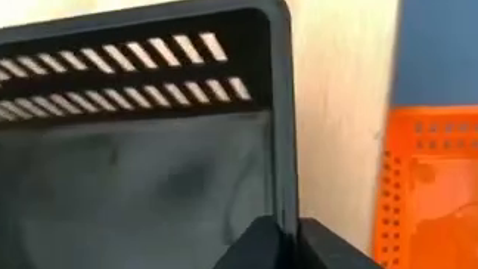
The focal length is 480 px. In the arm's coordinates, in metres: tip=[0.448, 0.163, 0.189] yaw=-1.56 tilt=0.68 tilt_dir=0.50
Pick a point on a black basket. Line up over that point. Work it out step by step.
Black basket: pixel (30, 170)
Where the gripper would land: (377, 264)
Error right in the picture ≈ -0.102 m
Error up in the picture ≈ 0.030 m
Picture right, in the arm's axes = (cos(yaw), sin(yaw)) = (cos(-1.56), sin(-1.56)) = (0.011, -1.000)
Picture up, in the arm's axes = (-sin(yaw), cos(yaw)) = (1.000, 0.011)
Move = error right × picture right + error up × picture up = -0.102 × (0.011, -1.000) + 0.030 × (1.000, 0.011) = (0.029, 0.102) m
Target = tip + move = (0.448, 0.163) + (0.029, 0.102) = (0.477, 0.265) m
Length of the move = √(0.029² + 0.102²) = 0.106 m
Lined up already (within 0.02 m)? 0.106 ≥ 0.02, so no
